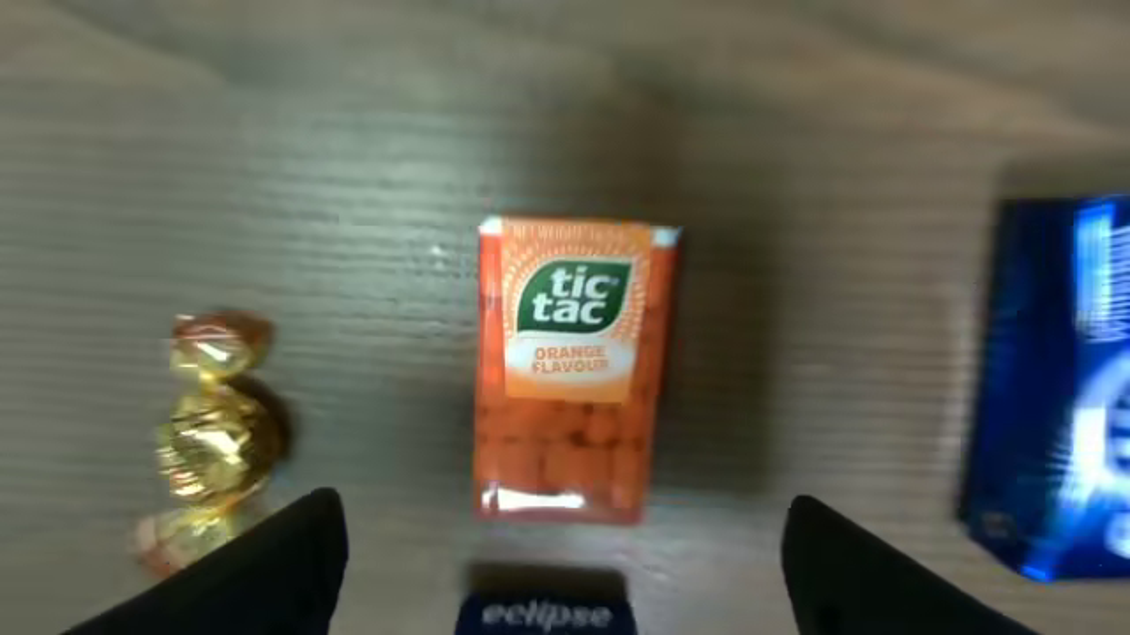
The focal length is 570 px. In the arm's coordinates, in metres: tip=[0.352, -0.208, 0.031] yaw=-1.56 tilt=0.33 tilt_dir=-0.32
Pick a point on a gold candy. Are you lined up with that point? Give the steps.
Gold candy: pixel (221, 431)
Where the gripper would land: (548, 473)
Offset right in the image ~ -0.072 m
Offset up in the image ~ 0.007 m
Image right, in the arm's axes = (cos(yaw), sin(yaw)) = (cos(-1.56), sin(-1.56)) = (0.011, -1.000)
Image up, in the arm's axes = (-sin(yaw), cos(yaw)) = (1.000, 0.011)
Move = offset right * image right + offset up * image up = -0.072 * (0.011, -1.000) + 0.007 * (1.000, 0.011) = (0.006, 0.072) m
Target = tip + move = (0.352, -0.208) + (0.006, 0.072) = (0.358, -0.136) m
Length of the move = sqrt(0.006**2 + 0.072**2) = 0.072 m
Lined up (within 0.02 m)? 0.072 >= 0.02, so no
